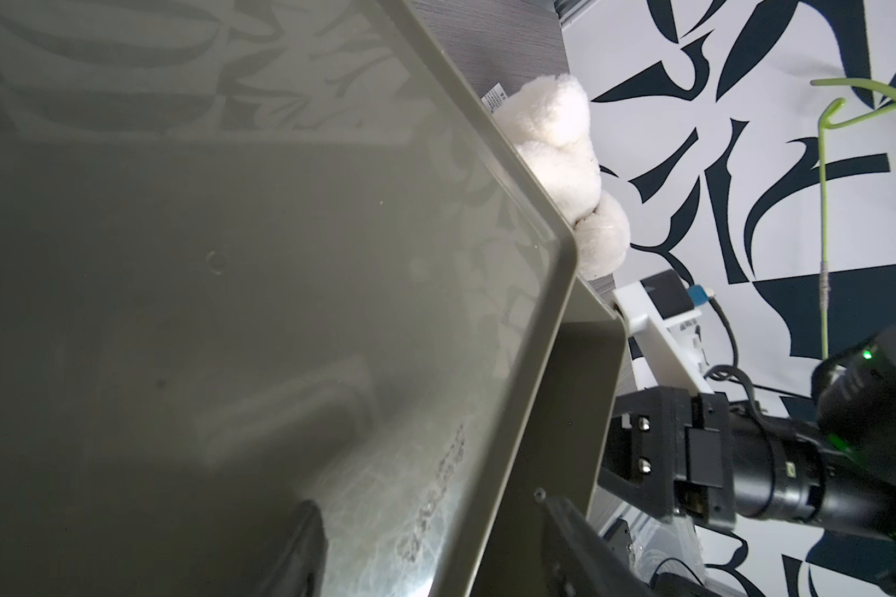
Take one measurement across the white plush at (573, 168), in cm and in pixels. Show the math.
True size: about 20.8 cm
Endpoints: (527, 83), (623, 260)
Apparent size = sqrt((623 - 527)^2 + (260 - 83)^2) = 201 px
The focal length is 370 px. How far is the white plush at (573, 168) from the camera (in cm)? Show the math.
Depth = focal length * true size / apparent size = 370 * 20.8 / 201 = 38.3 cm
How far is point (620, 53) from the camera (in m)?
0.594
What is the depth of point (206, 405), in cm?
8.4
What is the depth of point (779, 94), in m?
0.466
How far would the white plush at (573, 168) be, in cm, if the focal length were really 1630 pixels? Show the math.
Depth = focal length * true size / apparent size = 1630 * 20.8 / 201 = 168.7 cm
